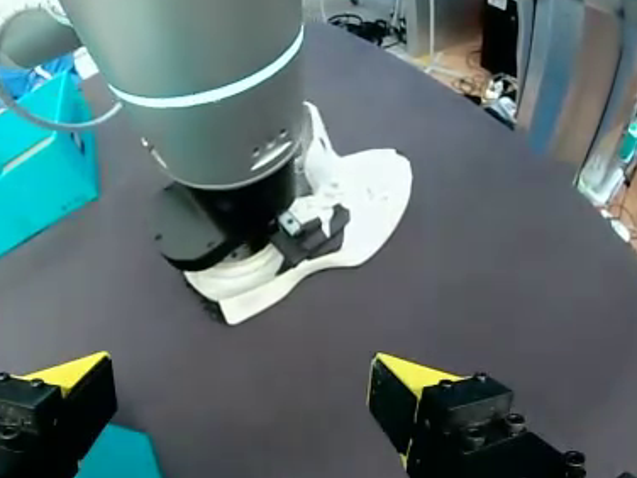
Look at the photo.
sensor-to-pixel 314,307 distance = 384 mm
camera-to-shoe at 360,207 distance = 378 mm
pixel 475,272 or pixel 349,85 farther away = pixel 349,85
camera range to pixel 80,221 = 499 mm
camera depth of pixel 107,231 = 479 mm
foreground pick, pixel 312,246 vs pixel 483,58 = pixel 312,246
distance between the shoe at 360,207 and pixel 80,221 = 451 mm
true distance pixel 107,231 to pixel 314,307 = 340 mm
